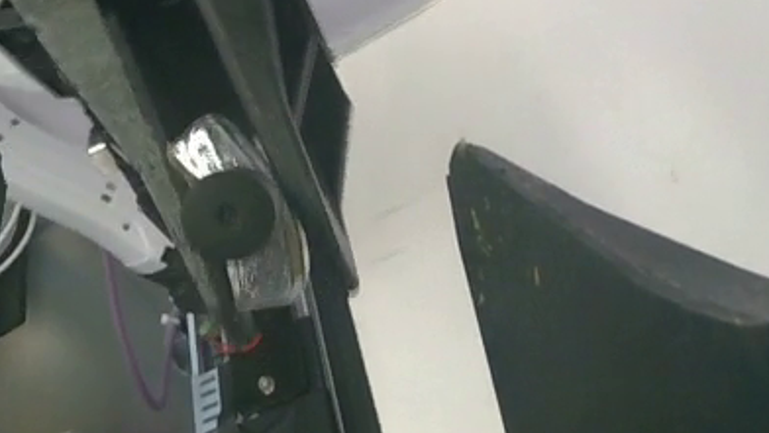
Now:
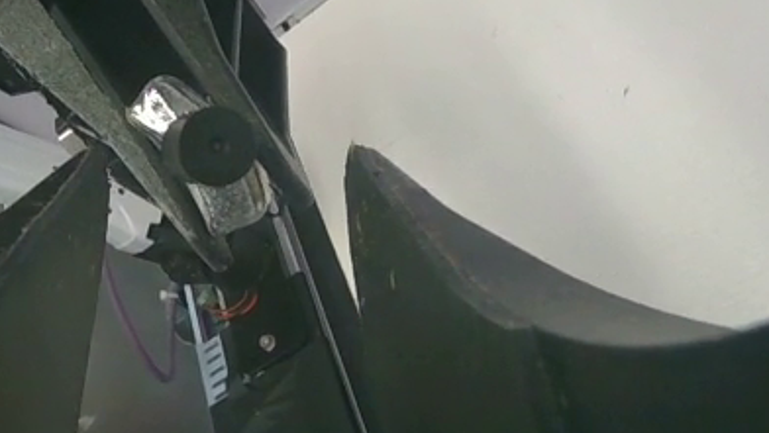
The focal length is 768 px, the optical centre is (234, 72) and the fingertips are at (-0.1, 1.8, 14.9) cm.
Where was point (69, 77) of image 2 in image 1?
[112, 95]
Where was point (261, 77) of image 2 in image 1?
[323, 133]
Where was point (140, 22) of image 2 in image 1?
[201, 49]
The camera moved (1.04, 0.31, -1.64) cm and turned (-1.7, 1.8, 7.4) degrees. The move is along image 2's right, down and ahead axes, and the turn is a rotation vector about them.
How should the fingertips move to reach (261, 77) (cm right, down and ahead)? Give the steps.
Same point in image 1: (323, 133)
Lens distortion: small
Without the rotation = (323, 133) rotated by (1.7, -1.8, -7.4) degrees = (304, 100)
Disparity in x = 304 - 261 = 43 px
Pixels from centre = 304 - 234 = 70 px
Depth = (focal length * move right - pixels from centre * move ahead) / disparity = (768 * 1.04 - 70 * (-1.64)) / 43 = (798.72 - (-114.8)) / 43 = 913.52 / 43 = 21.2 cm
Right of the camera = (x - centre x) * depth / focal length = (261 - 234) * 21.2 / 768 = 0.7 cm
Down from the camera = (y - centre y) * depth / focal length = (77 - 72) * 21.2 / 768 = 0.1 cm
Offset = (right, down, depth) - fingertips = (0.7, 0.1, 21.2) - (-0.1, 1.8, 14.9) = (0.8, -1.7, 6.3) cm
Would the fingertips close on that exact spot? no
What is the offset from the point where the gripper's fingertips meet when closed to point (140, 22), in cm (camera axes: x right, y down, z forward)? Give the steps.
Same point in image 1: (201, 49)
Lens distortion: small
Without the rotation = (201, 49) rotated by (1.7, -1.8, -7.4) degrees = (173, 32)
Disparity in x = 173 - 140 = 33 px
Pixels from centre = 173 - 234 = -61 px
Depth = (focal length * move right - pixels from centre * move ahead) / disparity = (768 * 1.04 - (-61) * (-1.64)) / 33 = (798.72 - 100.04) / 33 = 698.68 / 33 = 21.2 cm
Right of the camera = (x - centre x) * depth / focal length = (140 - 234) * 21.2 / 768 = -2.6 cm
Down from the camera = (y - centre y) * depth / focal length = (22 - 72) * 21.2 / 768 = -1.4 cm
Offset = (right, down, depth) - fingertips = (-2.6, -1.4, 21.2) - (-0.1, 1.8, 14.9) = (-2.5, -3.2, 6.3) cm
Would the fingertips close on that exact spot? no
